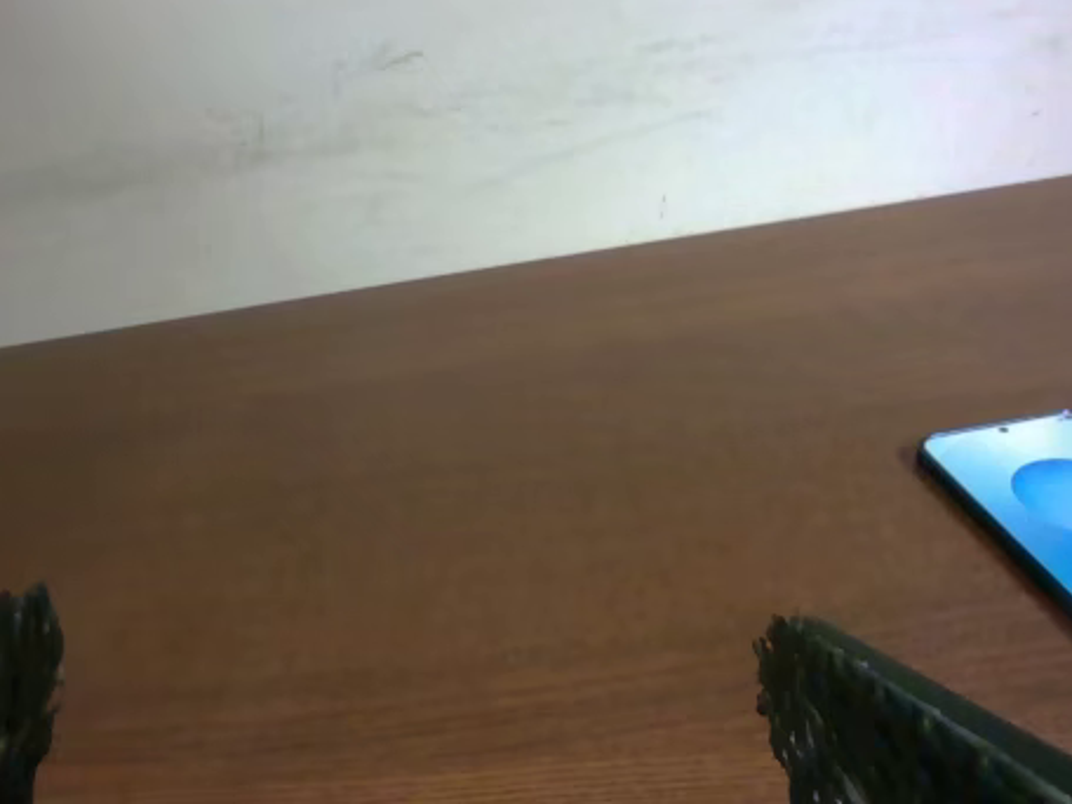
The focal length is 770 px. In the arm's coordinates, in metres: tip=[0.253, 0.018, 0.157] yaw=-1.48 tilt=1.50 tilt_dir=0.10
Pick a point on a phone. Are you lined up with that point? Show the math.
Phone: pixel (1068, 490)
Spot straight below the gripper: below the picture
Error right in the picture ≈ 0.233 m
Error up in the picture ≈ 0.176 m
Picture right, in the arm's axes = (cos(yaw), sin(yaw)) = (cos(-1.48), sin(-1.48)) = (0.091, -0.996)
Picture up, in the arm's axes = (-sin(yaw), cos(yaw)) = (0.996, 0.091)
Move = error right * picture right + error up * picture up = 0.233 * (0.091, -0.996) + 0.176 * (0.996, 0.091) = (0.196, -0.216) m
Goal = tip + move = (0.253, 0.018) + (0.196, -0.216) = (0.449, -0.198) m
Distance to move = sqrt(0.196^2 + (-0.216)^2) = 0.292 m
Lined up (within 0.02 m)? 0.292 >= 0.02, so no
